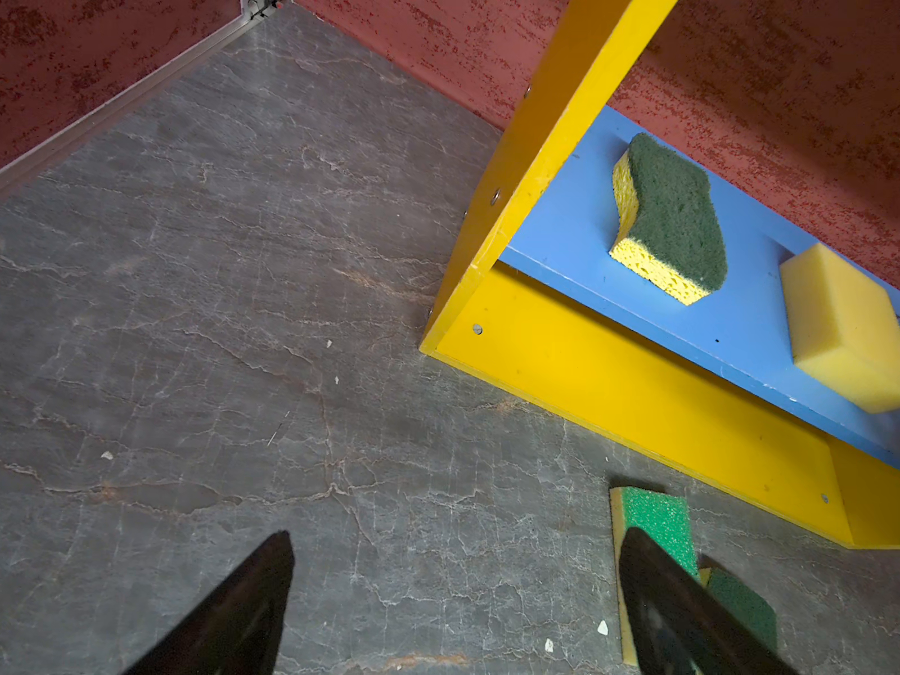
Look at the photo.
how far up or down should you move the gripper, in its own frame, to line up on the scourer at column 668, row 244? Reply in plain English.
The gripper's vertical error to the scourer at column 668, row 244, expressed in its own frame, is 3.0 cm up.
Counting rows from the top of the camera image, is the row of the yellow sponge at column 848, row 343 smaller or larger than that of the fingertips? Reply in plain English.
The row number is smaller for the yellow sponge at column 848, row 343.
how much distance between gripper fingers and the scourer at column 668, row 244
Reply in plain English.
Approximately 21.2 cm.
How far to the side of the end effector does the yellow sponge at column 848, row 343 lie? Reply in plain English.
25.2 cm to the right, roughly.
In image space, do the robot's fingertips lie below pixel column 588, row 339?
Yes.
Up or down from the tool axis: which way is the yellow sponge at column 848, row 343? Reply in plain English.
In the gripper's own frame, pointing straight at the yellow sponge at column 848, row 343 requires the gripper to move down.
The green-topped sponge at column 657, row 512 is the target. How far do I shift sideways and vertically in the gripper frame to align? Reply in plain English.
Shift 17.2 cm to the right and 18.0 cm down.
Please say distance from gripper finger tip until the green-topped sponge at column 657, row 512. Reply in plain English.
Close to 29.6 cm.
